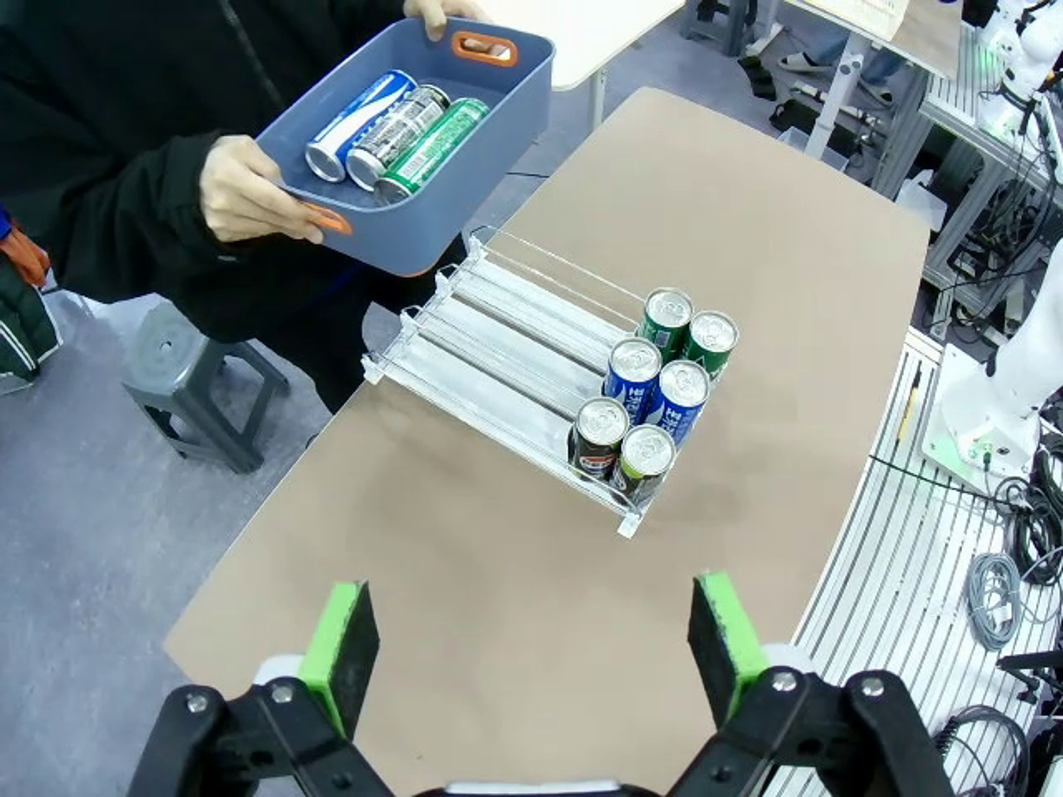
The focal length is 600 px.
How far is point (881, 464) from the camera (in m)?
0.82
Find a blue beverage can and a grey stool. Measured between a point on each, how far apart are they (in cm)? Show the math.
Blue beverage can: pixel (681, 394), depth ≈ 56.3 cm
Grey stool: pixel (171, 361), depth ≈ 128.7 cm
Offset in the image plane ≈ 104.1 cm
Depth offset = 128.7 − 56.3 = 72.4 cm
Straight-line distance = √(offset in the image plane² + depth offset²) = √(104.1² + 72.4²) = 126.8 cm
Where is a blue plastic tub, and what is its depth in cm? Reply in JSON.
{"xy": [401, 239], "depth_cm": 49.1}
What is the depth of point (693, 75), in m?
2.50
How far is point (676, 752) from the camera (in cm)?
54.0
